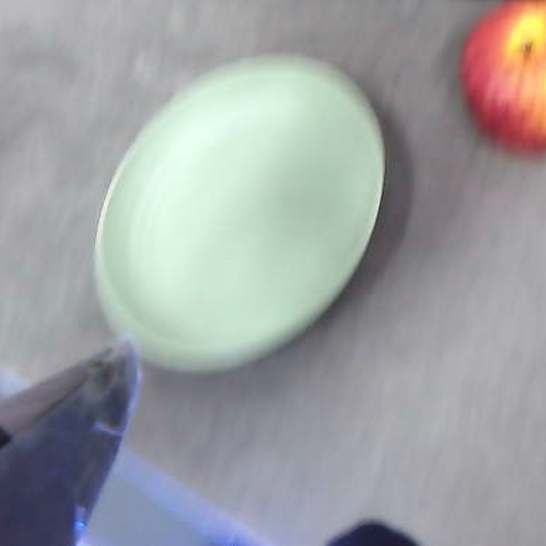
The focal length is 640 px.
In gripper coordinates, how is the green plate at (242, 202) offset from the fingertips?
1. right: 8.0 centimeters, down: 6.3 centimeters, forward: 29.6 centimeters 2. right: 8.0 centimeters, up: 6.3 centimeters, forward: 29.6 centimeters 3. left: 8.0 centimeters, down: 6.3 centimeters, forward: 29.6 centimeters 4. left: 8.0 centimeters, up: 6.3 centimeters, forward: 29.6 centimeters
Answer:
3. left: 8.0 centimeters, down: 6.3 centimeters, forward: 29.6 centimeters
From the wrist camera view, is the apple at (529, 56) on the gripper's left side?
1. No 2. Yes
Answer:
1. No
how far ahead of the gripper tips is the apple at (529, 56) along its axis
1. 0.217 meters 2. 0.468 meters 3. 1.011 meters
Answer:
1. 0.217 meters
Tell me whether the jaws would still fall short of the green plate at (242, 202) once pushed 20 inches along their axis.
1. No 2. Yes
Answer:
1. No
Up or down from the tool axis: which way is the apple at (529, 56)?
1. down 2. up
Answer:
2. up
